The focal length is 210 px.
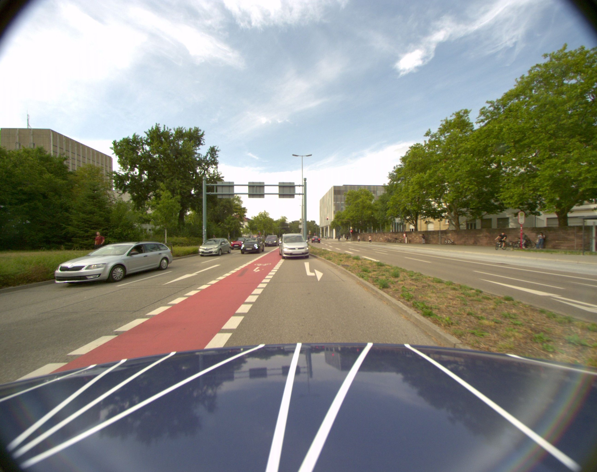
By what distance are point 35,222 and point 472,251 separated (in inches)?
1697

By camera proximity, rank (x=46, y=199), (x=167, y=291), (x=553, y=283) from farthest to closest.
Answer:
(x=46, y=199), (x=553, y=283), (x=167, y=291)

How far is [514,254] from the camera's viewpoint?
643 inches

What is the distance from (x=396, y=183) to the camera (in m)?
34.4

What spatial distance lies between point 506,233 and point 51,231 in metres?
48.4

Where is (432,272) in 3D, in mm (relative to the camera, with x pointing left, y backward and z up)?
(-5769, -9097, -1496)

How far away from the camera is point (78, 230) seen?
66.3 ft

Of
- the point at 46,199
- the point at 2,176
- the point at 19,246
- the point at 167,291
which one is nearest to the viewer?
the point at 167,291

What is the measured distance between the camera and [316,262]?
1268cm

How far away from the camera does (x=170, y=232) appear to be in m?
31.7

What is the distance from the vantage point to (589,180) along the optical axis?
46.8ft

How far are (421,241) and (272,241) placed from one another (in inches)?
996

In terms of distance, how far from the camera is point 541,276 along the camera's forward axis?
9036 mm

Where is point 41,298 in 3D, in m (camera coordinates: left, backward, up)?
(7.81, -6.33, -1.81)

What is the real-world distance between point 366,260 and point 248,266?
292 inches

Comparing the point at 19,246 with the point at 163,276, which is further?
the point at 19,246

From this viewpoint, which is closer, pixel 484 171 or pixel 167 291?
pixel 167 291

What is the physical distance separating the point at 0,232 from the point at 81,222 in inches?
308

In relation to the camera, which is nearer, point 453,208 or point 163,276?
point 163,276

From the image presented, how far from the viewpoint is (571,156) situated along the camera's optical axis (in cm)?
1523

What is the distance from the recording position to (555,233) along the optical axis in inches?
807

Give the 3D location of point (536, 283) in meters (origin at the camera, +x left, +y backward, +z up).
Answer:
(-8.40, -7.44, -1.59)

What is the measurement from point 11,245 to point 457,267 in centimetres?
3731
